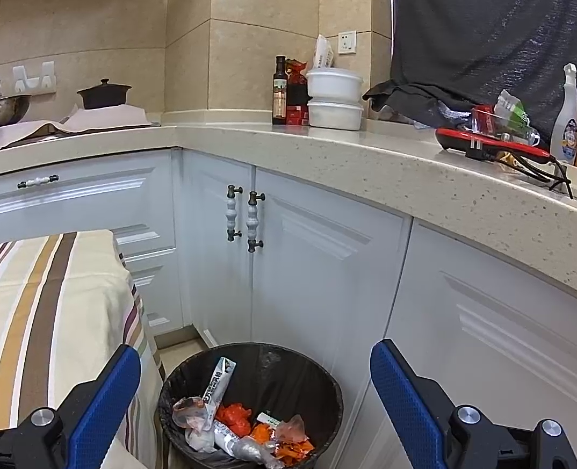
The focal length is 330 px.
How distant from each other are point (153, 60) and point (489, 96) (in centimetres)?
130.1

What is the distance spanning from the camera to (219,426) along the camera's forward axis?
1.503 feet

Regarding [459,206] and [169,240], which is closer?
[459,206]

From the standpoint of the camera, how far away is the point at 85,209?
2.550 ft

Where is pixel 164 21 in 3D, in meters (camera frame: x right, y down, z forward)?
(-0.525, -0.979, 1.187)

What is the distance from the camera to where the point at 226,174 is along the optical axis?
69.6 centimetres

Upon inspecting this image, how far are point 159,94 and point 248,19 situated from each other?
0.577 metres

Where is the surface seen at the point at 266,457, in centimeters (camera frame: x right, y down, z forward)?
(-2.4, 32.3, 39.9)

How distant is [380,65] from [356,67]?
0.083 metres

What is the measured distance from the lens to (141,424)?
31.3 cm

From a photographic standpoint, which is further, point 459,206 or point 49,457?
point 459,206

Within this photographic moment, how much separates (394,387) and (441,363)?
1.012ft

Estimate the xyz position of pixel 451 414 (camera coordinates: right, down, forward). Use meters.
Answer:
(0.047, 0.048, 0.073)

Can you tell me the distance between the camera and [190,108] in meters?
1.084

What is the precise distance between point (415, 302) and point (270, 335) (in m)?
0.378

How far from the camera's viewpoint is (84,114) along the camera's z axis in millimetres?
842

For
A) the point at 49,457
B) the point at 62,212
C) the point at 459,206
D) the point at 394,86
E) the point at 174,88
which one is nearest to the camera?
the point at 49,457

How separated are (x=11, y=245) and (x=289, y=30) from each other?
3.623 feet

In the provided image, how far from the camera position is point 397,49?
97.9 cm

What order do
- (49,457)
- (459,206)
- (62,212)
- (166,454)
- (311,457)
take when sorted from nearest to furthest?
1. (49,457)
2. (459,206)
3. (311,457)
4. (166,454)
5. (62,212)

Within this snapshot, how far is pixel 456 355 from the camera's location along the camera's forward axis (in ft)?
1.068

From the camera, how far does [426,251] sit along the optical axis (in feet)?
1.147

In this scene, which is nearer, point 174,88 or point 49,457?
point 49,457
